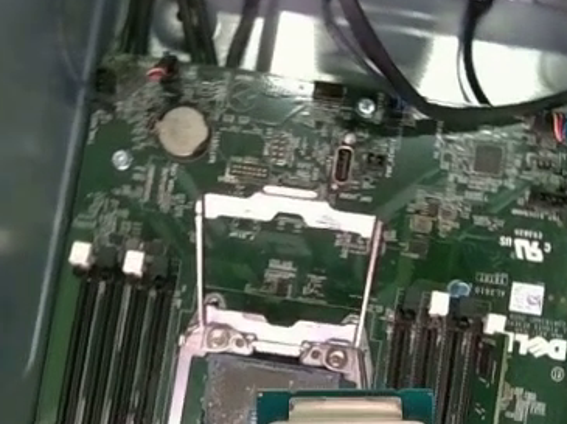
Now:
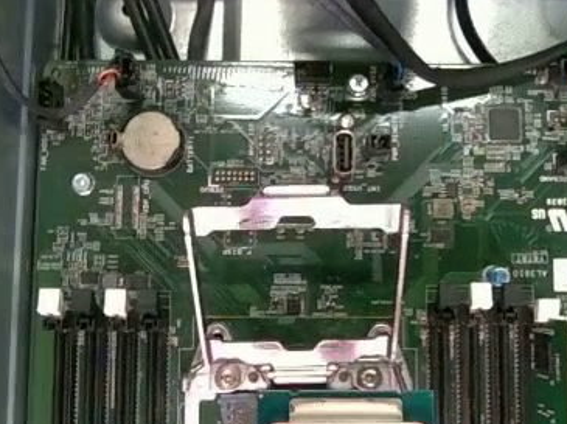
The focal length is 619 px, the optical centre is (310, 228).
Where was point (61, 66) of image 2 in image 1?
[117, 57]
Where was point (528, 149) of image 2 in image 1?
[506, 184]
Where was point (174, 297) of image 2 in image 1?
[183, 266]
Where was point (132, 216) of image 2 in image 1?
[158, 193]
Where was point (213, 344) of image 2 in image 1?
[209, 309]
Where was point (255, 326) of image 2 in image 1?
[247, 301]
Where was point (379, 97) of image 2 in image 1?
[383, 121]
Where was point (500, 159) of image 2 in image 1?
[480, 189]
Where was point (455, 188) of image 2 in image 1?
[436, 209]
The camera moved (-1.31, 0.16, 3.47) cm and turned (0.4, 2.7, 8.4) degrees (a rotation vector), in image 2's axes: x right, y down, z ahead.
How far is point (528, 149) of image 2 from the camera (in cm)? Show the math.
Same point in image 1: (506, 184)
Lens distortion: small
Without the rotation = (506, 184) rotated by (-0.4, -2.7, -8.4) degrees = (466, 163)
Shift in x = 466 − 528 = -62 px
Pixels from centre = 466 − 310 = 156 px
Depth = (focal length × move right − pixels from centre × move ahead) ÷ shift = (619 × (-1.31) − 156 × 3.47) ÷ (-62) = (-810.89 − 541.32) ÷ (-62) = -1352.21 ÷ (-62) = 21.8 cm
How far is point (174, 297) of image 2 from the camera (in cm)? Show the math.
Same point in image 1: (183, 266)
Lens distortion: small
Without the rotation = (183, 266) rotated by (-0.4, -2.7, -8.4) degrees = (160, 291)
Shift in x = 160 − 174 = -14 px
Pixels from centre = 160 − 310 = -150 px
Depth = (focal length × move right − pixels from centre × move ahead) ÷ shift = (619 × (-1.31) − (-150) × 3.47) ÷ (-14) = (-810.89 − (-520.5)) ÷ (-14) = -290.39 ÷ (-14) = 20.7 cm
